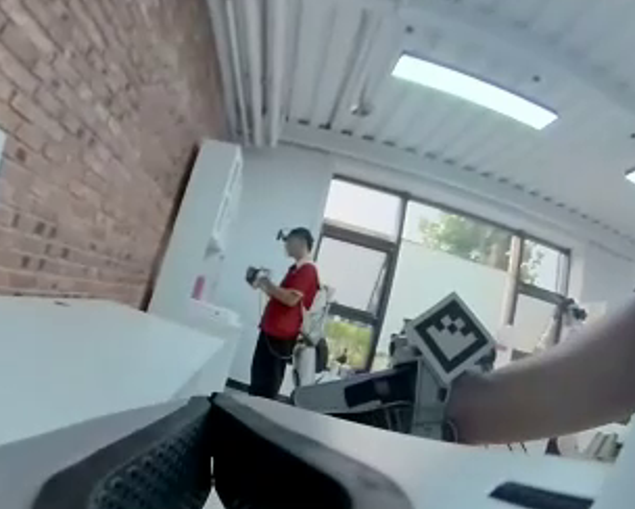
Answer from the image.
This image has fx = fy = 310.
**What's the z-distance of the spot at pixel (418,9) from the camera? Report lengths in feet. No need to be exact.**
That's 5 ft.

**Estimate the distance between the camera and the spot at pixel (243,178). Report lengths in feet. No need to be exact.**
The depth is 11 ft.

**which is deeper the spot at pixel (291,142) or the spot at pixel (53,224)**
The spot at pixel (291,142) is farther.

**Guess how far the spot at pixel (61,40) is from the lens. Report lengths in feet. No need to be exact.**
Somewhere near 2 ft.

**Looking at this photo, what's the depth of the spot at pixel (339,320)? Report lengths in feet. No need to be exact.**
It's roughly 12 ft from the lens.

**Along the viewing direction, how far away is the spot at pixel (435,9)? Report lengths in feet. No need to be exact.**
Close to 5 ft.

**Could you work out the distance between the spot at pixel (243,178) and the spot at pixel (53,224)? Report lengths in feet. No need to be exact.**
It comes to 9 ft.

**How far do you reckon the spot at pixel (339,320) is from the spot at pixel (291,142)? Report lengths in feet. No need to be exact.**
The distance is about 7 ft.

